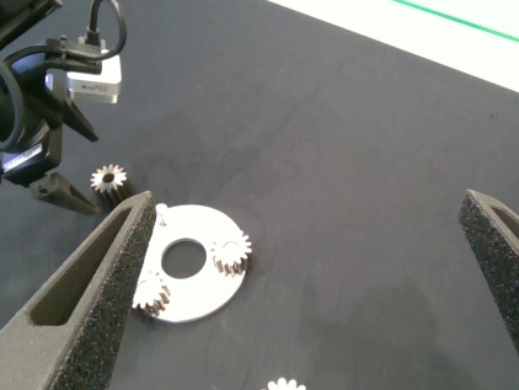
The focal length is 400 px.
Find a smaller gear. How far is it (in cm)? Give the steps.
Pixel: (151, 293)
Opposite edges: (147, 312), (158, 275)
Size in pixels = sqrt((158 - 147)**2 + (312 - 275)**2) = 39 px
True size ~ 3.8 cm
Depth = focal length * true size / size in pixels = 400 * 3.8 / 39 = 39.0 cm
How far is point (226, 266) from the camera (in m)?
0.409
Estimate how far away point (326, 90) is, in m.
0.593
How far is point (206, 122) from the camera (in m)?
0.557
